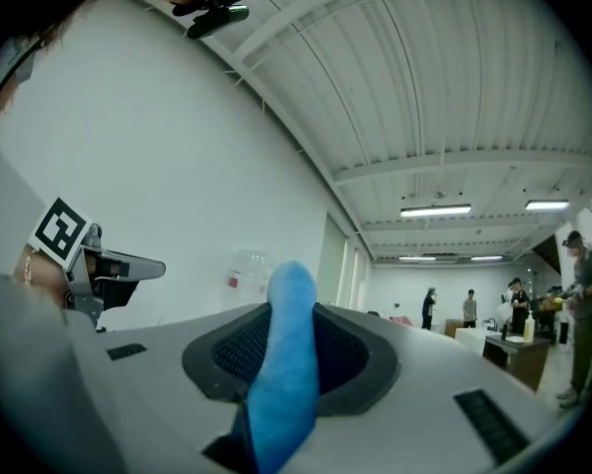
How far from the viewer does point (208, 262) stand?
883mm

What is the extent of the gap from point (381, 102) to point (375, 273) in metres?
4.920

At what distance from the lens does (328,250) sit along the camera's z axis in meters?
2.730

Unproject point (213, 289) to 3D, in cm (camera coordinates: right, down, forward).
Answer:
(-54.9, 35.8, 90.1)

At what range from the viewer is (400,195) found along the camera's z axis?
88.52 inches

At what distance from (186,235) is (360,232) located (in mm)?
3565

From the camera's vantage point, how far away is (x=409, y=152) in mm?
1464

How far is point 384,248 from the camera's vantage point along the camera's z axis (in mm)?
4281

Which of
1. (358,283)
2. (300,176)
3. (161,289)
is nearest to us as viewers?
(161,289)

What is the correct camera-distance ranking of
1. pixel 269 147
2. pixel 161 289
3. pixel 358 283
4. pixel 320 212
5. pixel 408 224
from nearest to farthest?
pixel 161 289 < pixel 269 147 < pixel 320 212 < pixel 408 224 < pixel 358 283

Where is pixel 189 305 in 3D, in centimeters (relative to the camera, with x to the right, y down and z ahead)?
(-64.8, 42.9, 76.1)

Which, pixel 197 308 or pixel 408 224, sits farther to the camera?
pixel 408 224

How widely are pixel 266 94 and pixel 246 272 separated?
1.547 metres

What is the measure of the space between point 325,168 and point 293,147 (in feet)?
1.695

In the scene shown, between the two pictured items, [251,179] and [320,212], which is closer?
[251,179]

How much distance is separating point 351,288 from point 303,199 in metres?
2.931

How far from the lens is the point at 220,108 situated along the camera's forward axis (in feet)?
2.884

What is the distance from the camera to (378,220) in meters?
3.222

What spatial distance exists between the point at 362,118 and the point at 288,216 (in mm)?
1345

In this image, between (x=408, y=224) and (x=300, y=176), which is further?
(x=408, y=224)

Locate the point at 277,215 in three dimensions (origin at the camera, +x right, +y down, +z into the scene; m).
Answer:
(-0.181, -0.209, 1.415)

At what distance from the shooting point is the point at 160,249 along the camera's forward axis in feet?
2.134

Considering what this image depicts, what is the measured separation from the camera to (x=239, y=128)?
104.1 cm
